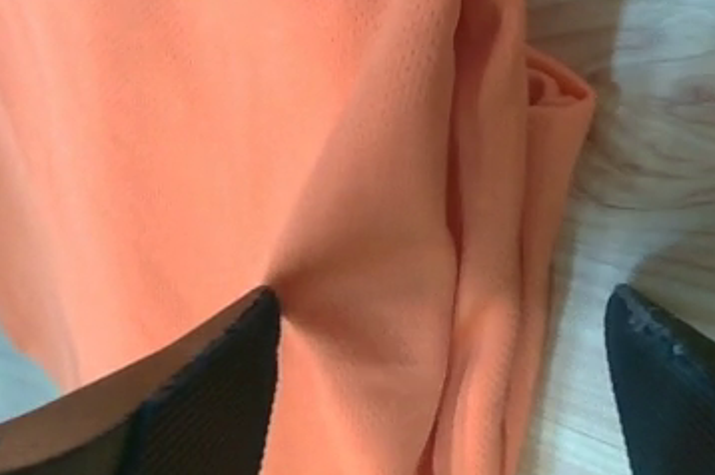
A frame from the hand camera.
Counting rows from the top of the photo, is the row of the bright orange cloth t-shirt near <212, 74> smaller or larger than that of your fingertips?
smaller
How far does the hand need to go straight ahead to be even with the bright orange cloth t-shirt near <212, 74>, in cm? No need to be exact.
about 5 centimeters
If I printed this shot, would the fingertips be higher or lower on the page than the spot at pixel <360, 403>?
higher
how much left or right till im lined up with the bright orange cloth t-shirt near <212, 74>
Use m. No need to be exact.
left: 0.05 meters
